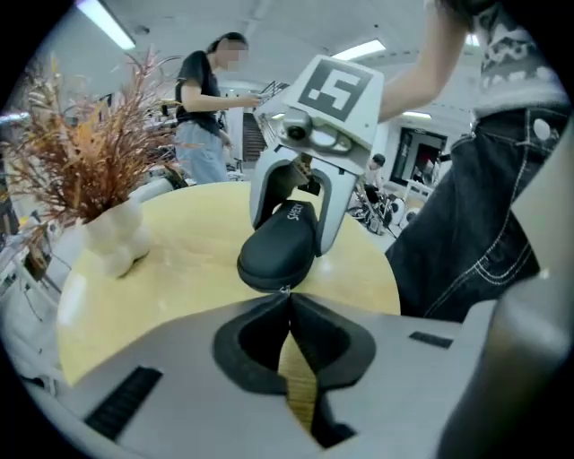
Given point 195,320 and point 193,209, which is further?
point 193,209

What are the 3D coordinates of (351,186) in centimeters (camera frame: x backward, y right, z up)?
(-12.0, 6.1, 4.0)

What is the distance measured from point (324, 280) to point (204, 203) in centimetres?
30.8

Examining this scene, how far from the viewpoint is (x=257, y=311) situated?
0.074 meters

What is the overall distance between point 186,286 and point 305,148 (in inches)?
7.72

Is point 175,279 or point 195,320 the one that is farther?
point 175,279

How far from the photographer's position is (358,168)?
0.113m

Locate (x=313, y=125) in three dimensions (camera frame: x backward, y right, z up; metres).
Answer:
(-0.109, 0.024, 0.097)

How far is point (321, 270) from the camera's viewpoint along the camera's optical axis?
0.538ft

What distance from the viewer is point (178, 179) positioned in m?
0.924

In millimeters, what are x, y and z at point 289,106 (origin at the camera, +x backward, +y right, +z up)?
(-103, 2, 116)

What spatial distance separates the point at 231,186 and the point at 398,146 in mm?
5896

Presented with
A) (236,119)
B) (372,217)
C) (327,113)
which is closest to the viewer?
(327,113)

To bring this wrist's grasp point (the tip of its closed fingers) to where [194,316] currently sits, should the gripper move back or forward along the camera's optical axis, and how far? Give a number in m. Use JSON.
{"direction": "back", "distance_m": 0.056}

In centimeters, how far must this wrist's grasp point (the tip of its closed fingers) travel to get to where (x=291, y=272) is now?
1.6

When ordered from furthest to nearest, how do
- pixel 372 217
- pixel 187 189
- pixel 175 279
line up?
pixel 372 217 → pixel 187 189 → pixel 175 279

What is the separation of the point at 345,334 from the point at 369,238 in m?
0.227

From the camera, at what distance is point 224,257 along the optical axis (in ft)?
0.542

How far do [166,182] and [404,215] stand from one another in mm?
3221

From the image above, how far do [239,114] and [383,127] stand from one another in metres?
4.515

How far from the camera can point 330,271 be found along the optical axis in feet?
0.535

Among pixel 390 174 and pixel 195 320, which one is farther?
pixel 390 174

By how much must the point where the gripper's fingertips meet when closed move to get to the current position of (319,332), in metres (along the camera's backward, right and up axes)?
(0.045, 0.010, -0.007)

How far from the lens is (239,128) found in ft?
11.878

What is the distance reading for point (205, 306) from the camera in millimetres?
108

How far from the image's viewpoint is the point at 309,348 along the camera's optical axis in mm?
72

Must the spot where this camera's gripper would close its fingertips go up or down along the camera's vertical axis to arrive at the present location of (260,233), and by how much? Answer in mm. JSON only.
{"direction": "up", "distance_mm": 48}
